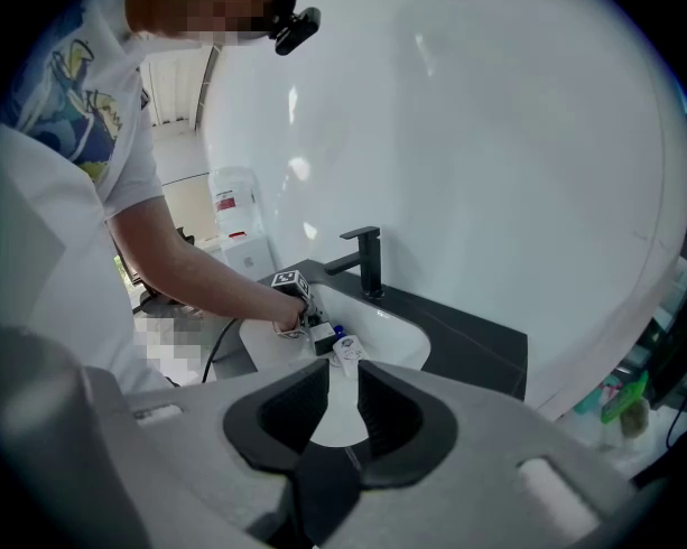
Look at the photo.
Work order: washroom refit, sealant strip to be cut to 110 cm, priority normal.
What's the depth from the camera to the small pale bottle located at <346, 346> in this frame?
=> 17 in.
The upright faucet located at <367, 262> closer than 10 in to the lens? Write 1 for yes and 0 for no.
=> 0
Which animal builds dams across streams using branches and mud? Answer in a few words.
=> The beaver
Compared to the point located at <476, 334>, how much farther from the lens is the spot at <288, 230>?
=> 21 in.
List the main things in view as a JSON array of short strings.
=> ["person", "sink", "faucet", "countertop", "white bottle", "gripper", "white wall"]
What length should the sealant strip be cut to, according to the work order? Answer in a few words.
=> 110 cm
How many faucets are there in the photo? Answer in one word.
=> One
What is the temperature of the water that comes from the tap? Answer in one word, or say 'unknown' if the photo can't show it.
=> Unknown
